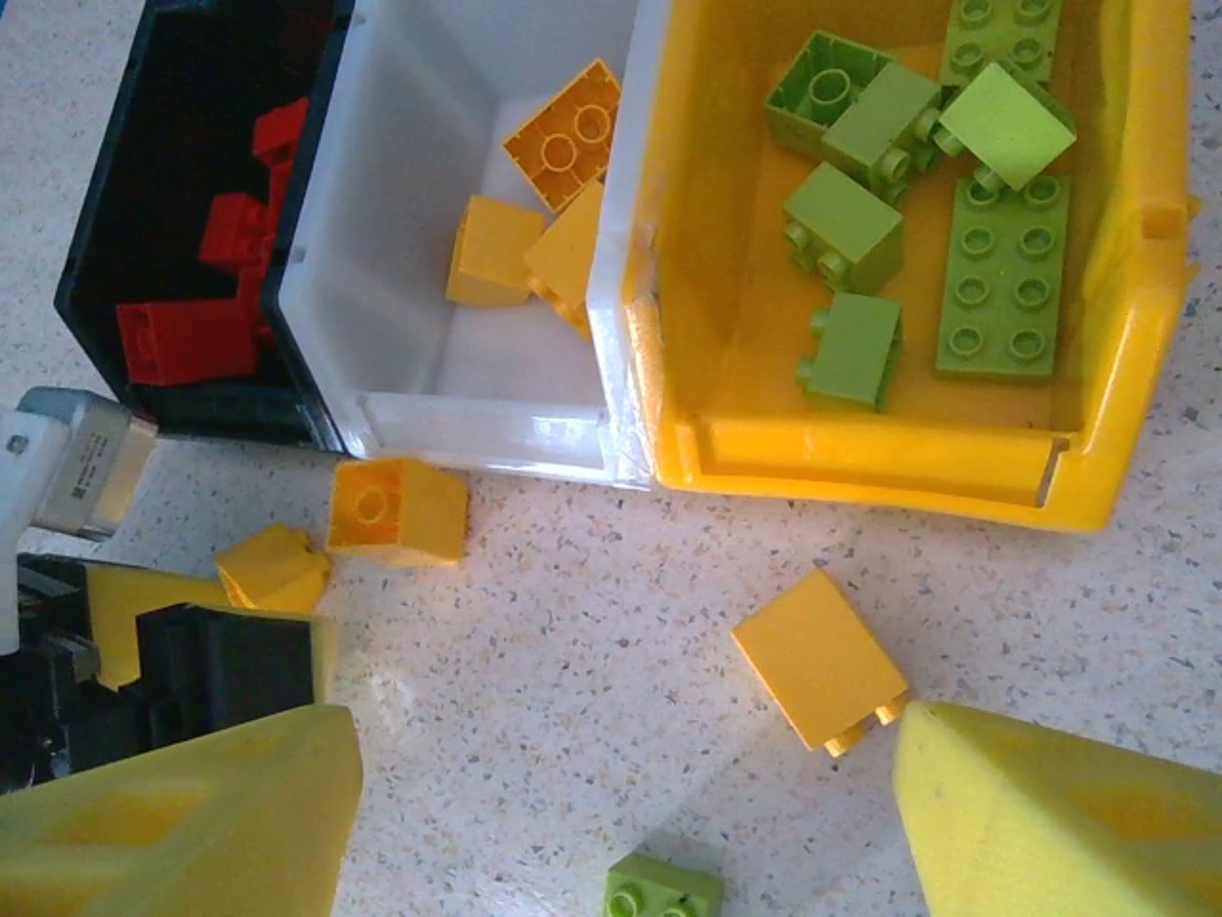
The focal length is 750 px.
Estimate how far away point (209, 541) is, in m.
0.339
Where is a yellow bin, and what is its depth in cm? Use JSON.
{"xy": [881, 469], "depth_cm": 20.0}
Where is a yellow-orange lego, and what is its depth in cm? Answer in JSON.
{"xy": [818, 660], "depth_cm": 20.1}
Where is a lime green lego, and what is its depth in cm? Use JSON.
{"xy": [661, 889], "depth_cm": 21.5}
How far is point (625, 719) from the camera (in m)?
0.249
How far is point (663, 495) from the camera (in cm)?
26.1
